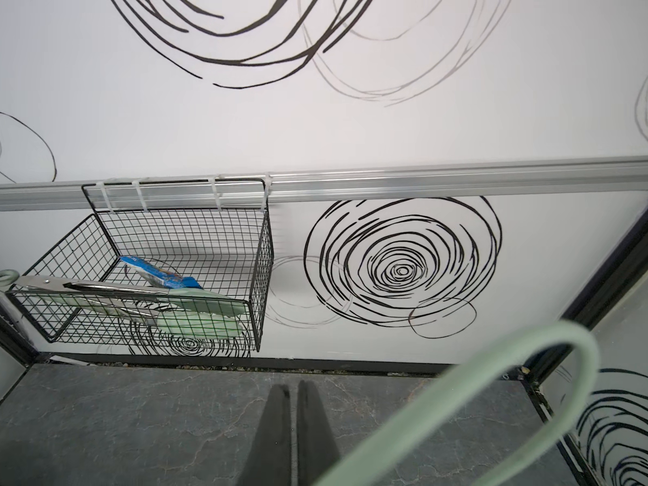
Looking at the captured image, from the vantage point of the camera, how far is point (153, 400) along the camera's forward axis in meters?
0.536

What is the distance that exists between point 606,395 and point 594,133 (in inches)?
16.31

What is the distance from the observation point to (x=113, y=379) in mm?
563

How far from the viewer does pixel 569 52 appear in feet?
1.032

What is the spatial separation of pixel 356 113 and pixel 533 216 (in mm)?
301

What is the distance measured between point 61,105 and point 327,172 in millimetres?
362

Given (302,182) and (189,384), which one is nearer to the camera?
(302,182)

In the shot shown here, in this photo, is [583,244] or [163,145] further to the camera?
[583,244]

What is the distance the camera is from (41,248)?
46.2 cm

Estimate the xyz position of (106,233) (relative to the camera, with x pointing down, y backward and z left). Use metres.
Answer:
(-0.015, -0.381, 0.338)

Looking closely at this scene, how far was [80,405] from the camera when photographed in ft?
1.704

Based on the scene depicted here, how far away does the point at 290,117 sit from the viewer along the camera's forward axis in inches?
13.26

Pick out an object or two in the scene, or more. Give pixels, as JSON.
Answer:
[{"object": "black wire basket", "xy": [181, 270]}]

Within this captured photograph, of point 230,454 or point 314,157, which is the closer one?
point 314,157

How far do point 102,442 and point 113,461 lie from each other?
4.9 cm

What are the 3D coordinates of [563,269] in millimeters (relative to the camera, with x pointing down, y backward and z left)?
(40, -494, -384)

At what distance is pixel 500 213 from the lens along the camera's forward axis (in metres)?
0.431

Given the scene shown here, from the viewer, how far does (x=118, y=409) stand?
0.517 metres
